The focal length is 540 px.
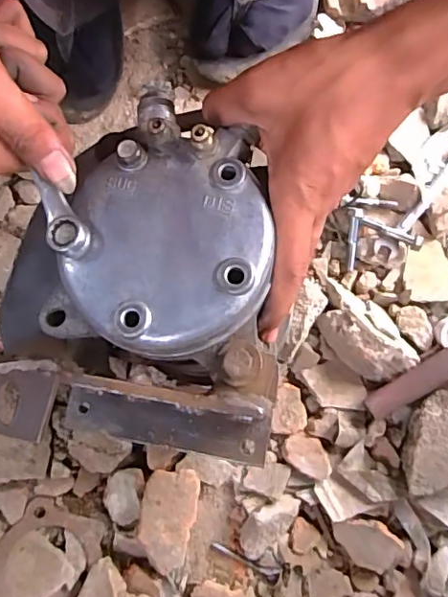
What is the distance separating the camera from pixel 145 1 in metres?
0.476

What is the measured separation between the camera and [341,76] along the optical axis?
0.808ft

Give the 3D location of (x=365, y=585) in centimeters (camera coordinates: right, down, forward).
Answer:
(11.2, 22.5, 47.2)

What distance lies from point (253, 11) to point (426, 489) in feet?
1.357

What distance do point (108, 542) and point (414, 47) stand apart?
41.6 centimetres

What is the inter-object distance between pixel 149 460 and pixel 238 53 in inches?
13.94

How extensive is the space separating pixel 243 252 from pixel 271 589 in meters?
0.327

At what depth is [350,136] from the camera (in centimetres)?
26.1

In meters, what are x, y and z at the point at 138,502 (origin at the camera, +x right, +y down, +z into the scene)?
(-0.069, 0.158, 0.452)

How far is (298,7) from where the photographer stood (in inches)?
17.83

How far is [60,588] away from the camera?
442 millimetres

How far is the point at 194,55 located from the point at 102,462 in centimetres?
35.0

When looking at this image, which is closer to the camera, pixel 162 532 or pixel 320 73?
pixel 320 73

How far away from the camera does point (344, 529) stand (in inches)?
18.35

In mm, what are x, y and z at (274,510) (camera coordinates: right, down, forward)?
(39, 162, 453)

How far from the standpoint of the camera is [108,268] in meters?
0.272

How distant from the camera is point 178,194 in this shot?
0.274 m

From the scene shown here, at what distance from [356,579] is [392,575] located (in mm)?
28

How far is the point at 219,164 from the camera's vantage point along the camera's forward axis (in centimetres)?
27.5

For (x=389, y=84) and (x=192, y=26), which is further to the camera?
(x=192, y=26)

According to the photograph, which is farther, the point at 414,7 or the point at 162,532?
the point at 162,532
